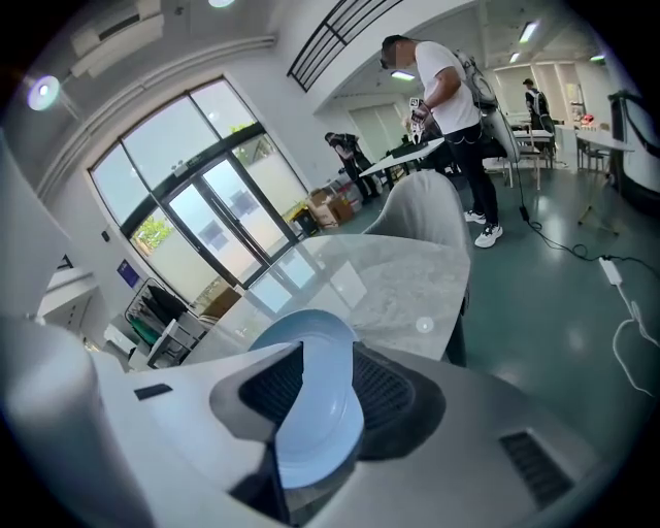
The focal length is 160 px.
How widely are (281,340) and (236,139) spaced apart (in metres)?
3.797

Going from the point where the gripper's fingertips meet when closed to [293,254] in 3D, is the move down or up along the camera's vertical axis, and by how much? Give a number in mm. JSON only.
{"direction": "up", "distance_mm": 108}

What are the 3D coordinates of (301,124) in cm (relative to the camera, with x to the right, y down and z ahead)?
(-60.7, -311.9, 266.3)

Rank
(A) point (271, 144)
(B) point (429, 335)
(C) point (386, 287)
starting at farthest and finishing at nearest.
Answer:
(A) point (271, 144), (C) point (386, 287), (B) point (429, 335)

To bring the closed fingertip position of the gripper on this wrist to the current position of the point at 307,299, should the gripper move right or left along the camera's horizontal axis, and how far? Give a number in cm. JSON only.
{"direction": "left", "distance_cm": 4.1}

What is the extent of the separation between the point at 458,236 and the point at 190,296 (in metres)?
3.730

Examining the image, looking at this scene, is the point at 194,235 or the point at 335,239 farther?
the point at 194,235

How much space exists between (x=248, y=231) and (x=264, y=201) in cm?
68.5

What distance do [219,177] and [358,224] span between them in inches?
108.37

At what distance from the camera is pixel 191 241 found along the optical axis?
2.283 m

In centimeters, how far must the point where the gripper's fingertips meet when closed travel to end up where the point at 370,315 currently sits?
13.6

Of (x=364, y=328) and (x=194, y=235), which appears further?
(x=194, y=235)

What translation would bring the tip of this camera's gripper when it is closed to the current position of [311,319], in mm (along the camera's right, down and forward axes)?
(-22, 31, 140)

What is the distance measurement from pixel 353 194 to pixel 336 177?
1.736ft

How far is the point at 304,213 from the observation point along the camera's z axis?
3.053 m

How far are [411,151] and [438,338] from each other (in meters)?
1.415

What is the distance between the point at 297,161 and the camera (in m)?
2.837

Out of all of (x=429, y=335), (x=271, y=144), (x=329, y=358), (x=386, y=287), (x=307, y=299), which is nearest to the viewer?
(x=429, y=335)

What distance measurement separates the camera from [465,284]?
0.166m

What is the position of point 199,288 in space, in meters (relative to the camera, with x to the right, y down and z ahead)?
(-2.515, 0.400, 2.499)

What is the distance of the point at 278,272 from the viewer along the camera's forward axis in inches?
22.37

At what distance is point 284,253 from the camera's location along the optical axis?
3281 mm

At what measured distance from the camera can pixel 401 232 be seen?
554 mm

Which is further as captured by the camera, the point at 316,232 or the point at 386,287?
the point at 316,232

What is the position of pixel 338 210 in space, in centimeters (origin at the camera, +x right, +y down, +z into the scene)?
(16.3, -101.0, 268.4)

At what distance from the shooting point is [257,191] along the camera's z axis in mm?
2751

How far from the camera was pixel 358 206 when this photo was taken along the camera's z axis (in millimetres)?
2826
